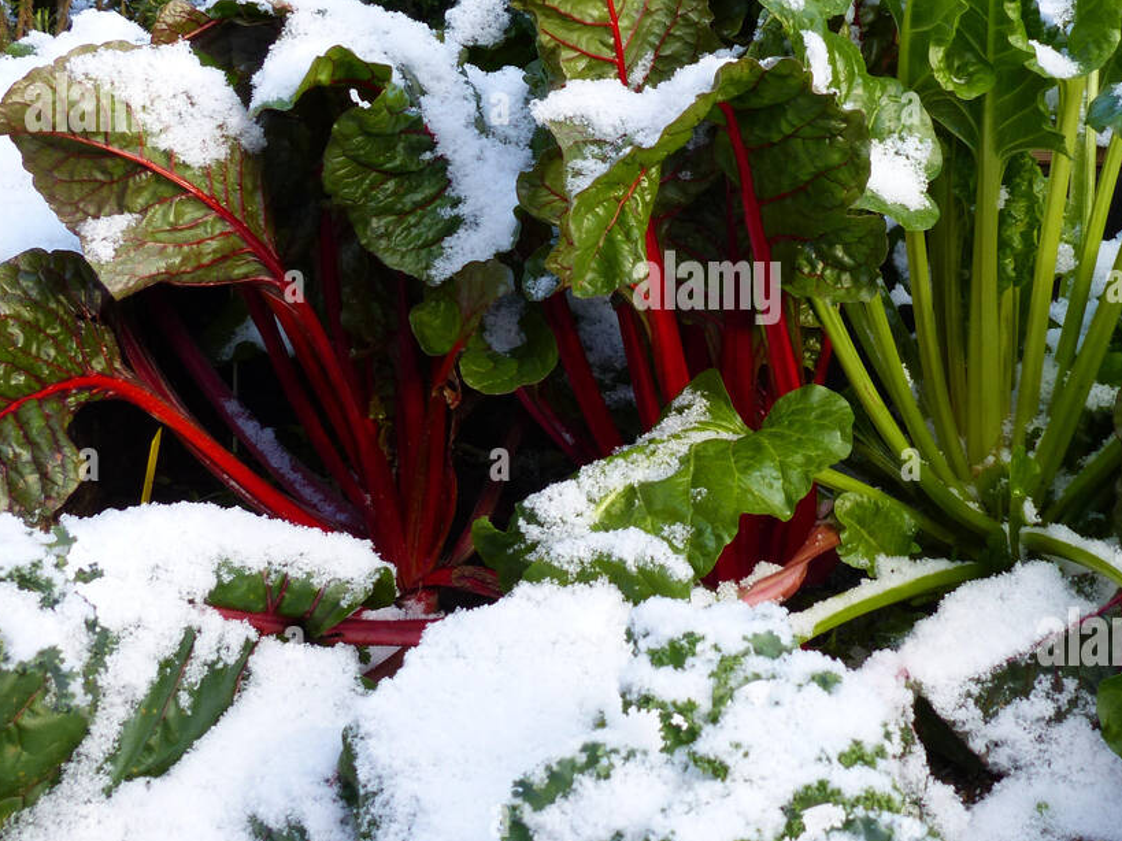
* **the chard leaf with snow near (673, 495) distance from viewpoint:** 45.3 in
